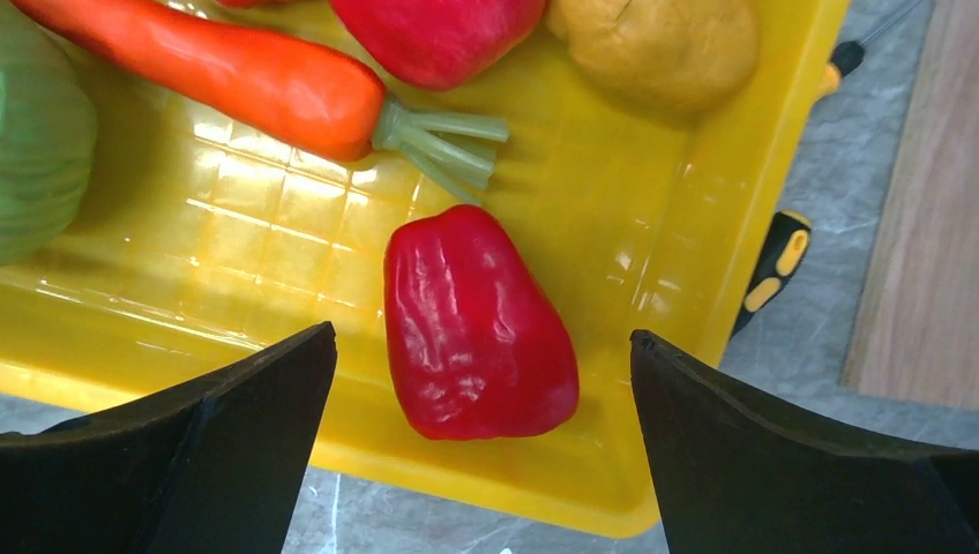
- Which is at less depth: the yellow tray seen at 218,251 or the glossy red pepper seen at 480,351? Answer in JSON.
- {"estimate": "glossy red pepper"}
